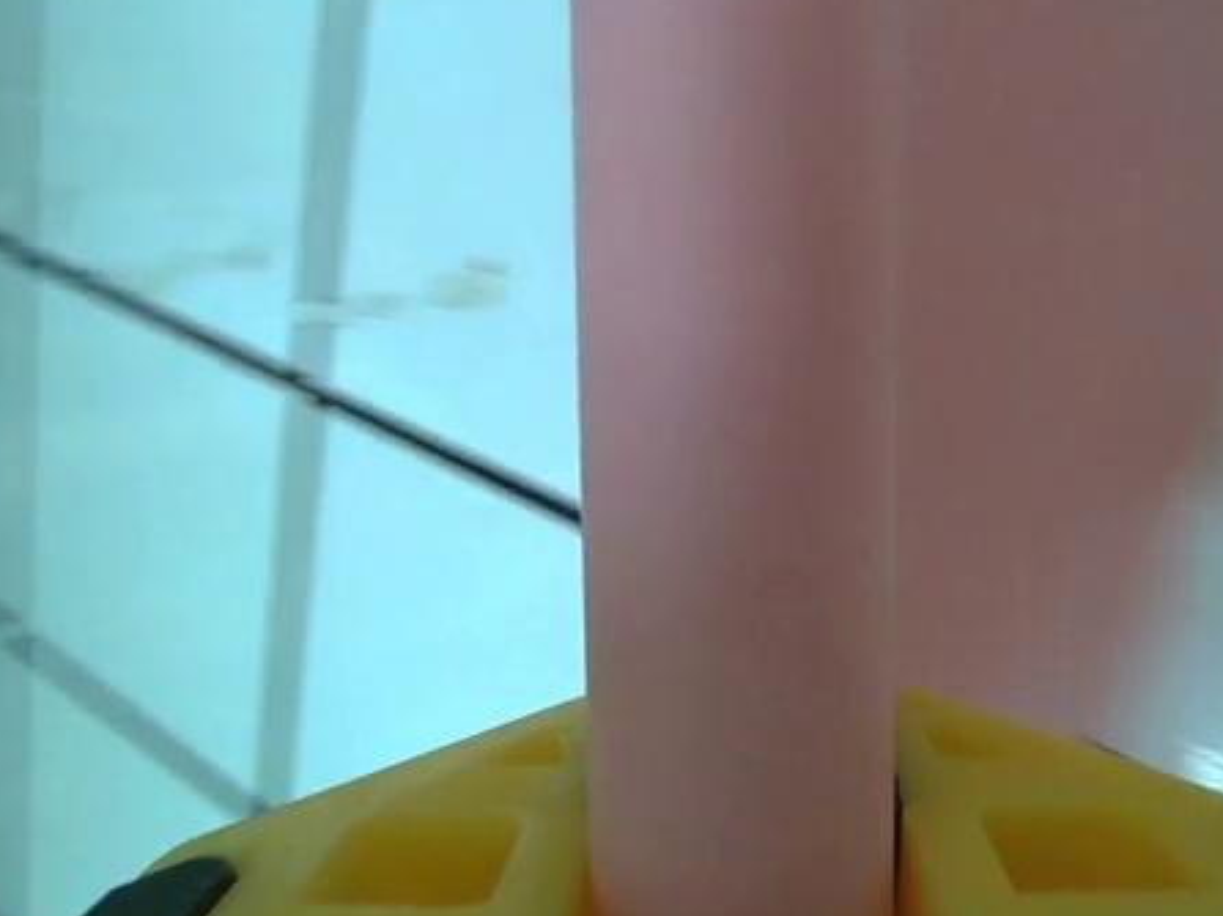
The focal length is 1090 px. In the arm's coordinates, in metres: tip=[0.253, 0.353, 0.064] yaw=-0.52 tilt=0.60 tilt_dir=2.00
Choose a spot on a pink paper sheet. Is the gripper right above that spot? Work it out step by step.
Pink paper sheet: at (1081, 12)
Going straight down, the gripper lands at: (956, 555)
Error right in the picture ≈ 0.016 m
Error up in the picture ≈ 0.067 m
Picture right, in the arm's axes = (cos(yaw), sin(yaw)) = (cos(-0.52), sin(-0.52)) = (0.868, -0.497)
Picture up, in the arm's axes = (-sin(yaw), cos(yaw)) = (0.497, 0.868)
Move = error right * picture right + error up * picture up = 0.016 * (0.868, -0.497) + 0.067 * (0.497, 0.868) = (0.047, 0.050) m
Goal = tip + move = (0.253, 0.353) + (0.047, 0.050) = (0.300, 0.403) m
Distance to move = sqrt(0.047^2 + 0.050^2) = 0.069 m
Lined up (within 0.02 m)? 0.069 >= 0.02, so no
